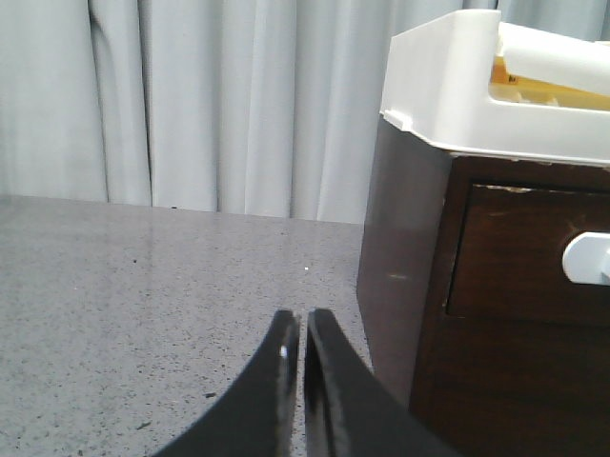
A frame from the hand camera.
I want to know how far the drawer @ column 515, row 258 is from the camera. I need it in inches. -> 10.2 inches
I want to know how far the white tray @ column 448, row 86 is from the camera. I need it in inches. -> 10.0 inches
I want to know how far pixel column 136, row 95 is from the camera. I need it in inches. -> 28.9 inches
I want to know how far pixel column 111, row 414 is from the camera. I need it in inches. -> 13.3 inches
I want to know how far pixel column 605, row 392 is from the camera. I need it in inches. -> 11.2 inches
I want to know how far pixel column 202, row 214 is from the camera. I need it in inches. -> 30.4 inches
